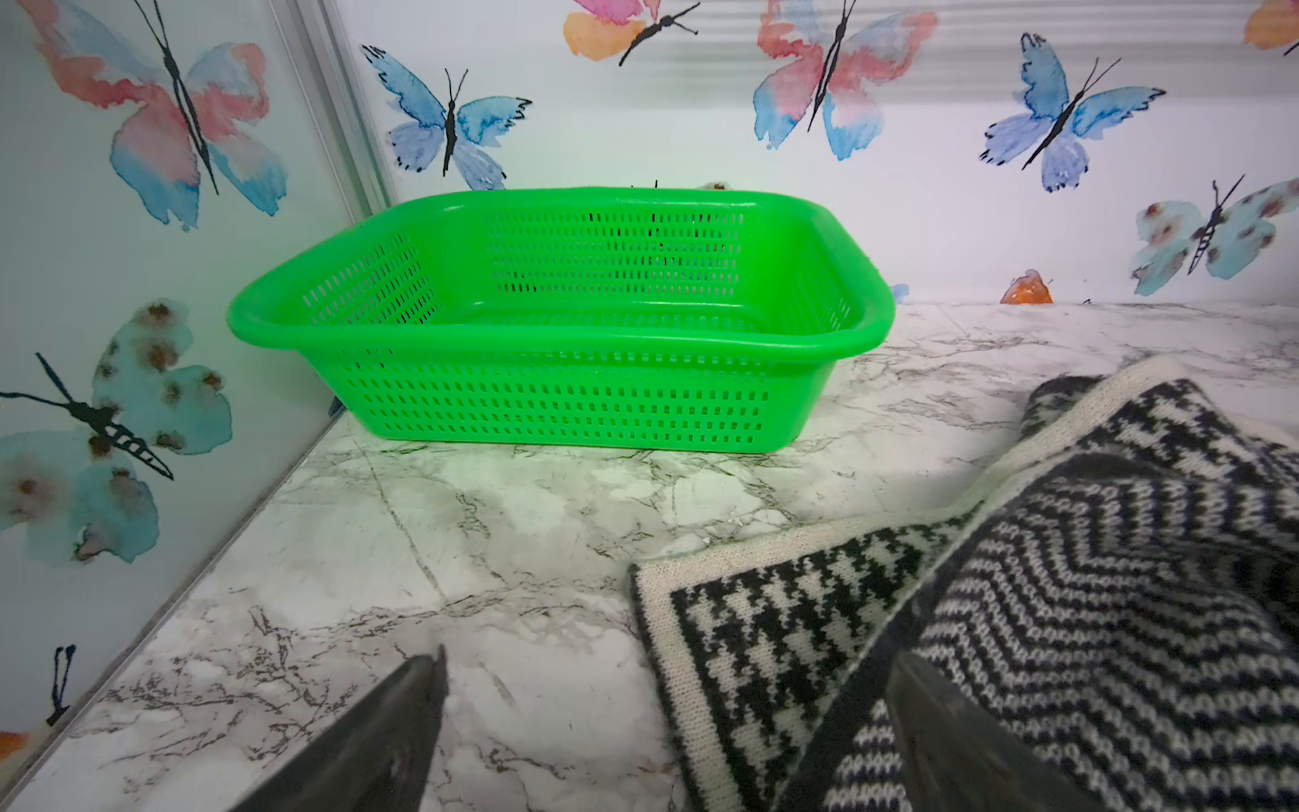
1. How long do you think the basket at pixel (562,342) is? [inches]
roughly 13.6 inches
